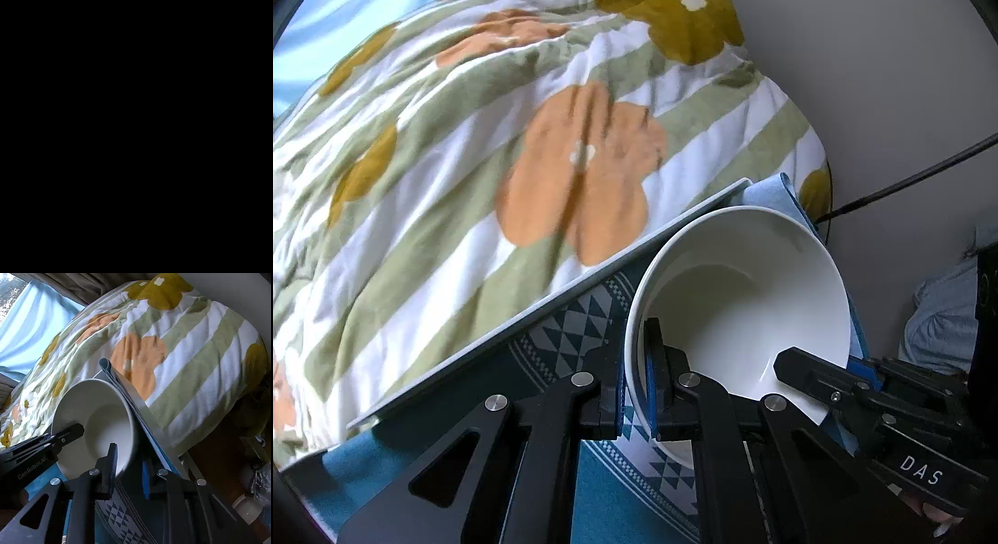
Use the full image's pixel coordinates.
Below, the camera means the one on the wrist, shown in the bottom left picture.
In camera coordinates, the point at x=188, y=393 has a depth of 31 cm.
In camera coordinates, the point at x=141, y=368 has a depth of 38 cm.
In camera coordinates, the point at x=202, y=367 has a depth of 30 cm.
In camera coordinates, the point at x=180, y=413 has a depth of 31 cm.
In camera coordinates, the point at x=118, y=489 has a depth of 13 cm.
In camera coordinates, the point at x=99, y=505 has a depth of 14 cm.
